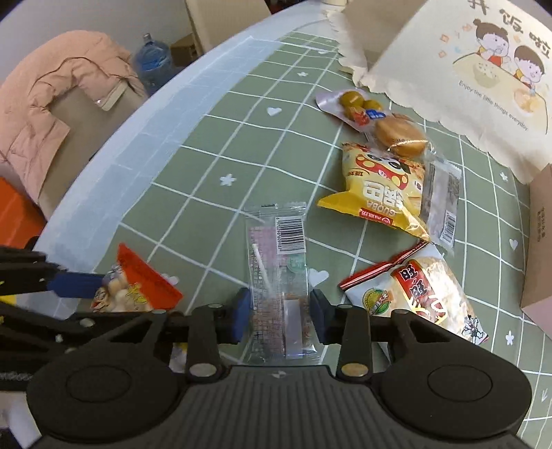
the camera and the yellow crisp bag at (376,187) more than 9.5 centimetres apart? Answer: Yes
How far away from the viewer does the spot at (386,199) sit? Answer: 16.3 centimetres
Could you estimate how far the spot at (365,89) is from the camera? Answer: 28.1 centimetres
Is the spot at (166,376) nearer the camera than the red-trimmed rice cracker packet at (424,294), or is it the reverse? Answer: The spot at (166,376)
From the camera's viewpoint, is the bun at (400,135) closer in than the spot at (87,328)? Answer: No
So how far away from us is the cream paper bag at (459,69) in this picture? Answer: 22.1 centimetres
